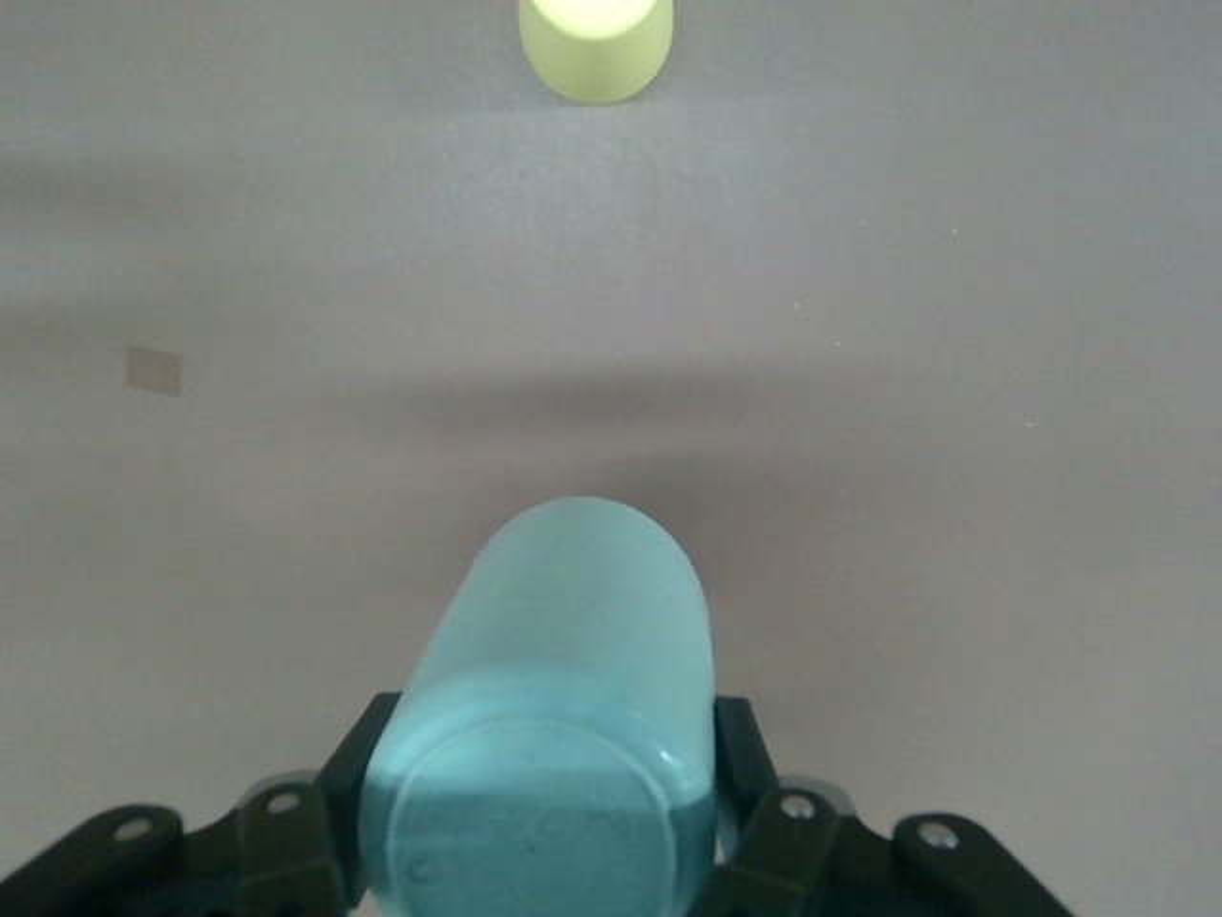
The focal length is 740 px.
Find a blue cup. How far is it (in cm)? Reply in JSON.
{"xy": [541, 772], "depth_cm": 11.0}
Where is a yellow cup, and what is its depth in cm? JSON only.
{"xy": [596, 48], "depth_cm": 30.3}
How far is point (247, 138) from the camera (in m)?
0.374
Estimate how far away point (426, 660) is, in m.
0.131
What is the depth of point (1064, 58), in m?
0.369
